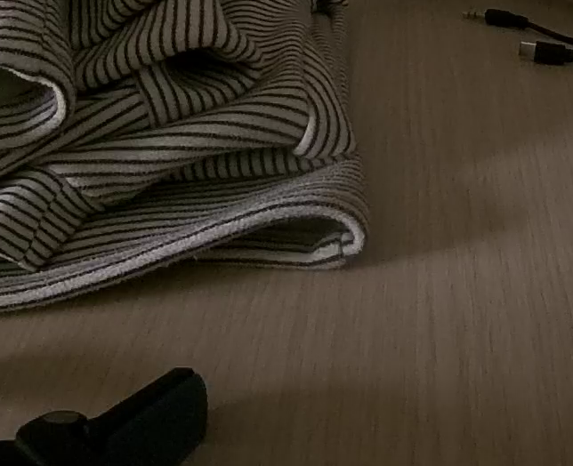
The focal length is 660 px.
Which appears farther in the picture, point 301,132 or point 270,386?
point 301,132

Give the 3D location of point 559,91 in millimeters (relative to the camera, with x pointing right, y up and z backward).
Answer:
(112, 60, -255)

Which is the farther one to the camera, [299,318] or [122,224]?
[122,224]

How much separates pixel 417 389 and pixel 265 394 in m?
0.036

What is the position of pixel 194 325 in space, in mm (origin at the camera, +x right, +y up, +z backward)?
(-25, -24, -173)

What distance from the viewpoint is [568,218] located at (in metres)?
0.190

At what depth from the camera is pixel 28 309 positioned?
0.187 meters

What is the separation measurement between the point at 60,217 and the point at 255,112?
0.068 metres

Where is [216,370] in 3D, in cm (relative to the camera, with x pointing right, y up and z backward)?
(-1.8, -3.3, -16.1)

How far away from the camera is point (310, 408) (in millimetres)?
148

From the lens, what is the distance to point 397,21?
0.319 m

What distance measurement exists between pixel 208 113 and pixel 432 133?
0.084 meters

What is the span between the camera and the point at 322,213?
0.187m

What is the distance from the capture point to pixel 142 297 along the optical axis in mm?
185

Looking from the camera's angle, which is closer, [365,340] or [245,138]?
[365,340]

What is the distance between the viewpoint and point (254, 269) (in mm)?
188

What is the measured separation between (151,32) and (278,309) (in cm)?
9.4

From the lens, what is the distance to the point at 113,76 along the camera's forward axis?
0.647 ft

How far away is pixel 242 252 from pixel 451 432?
82 millimetres

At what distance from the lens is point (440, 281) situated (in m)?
0.175

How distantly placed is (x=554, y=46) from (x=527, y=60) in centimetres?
1.5
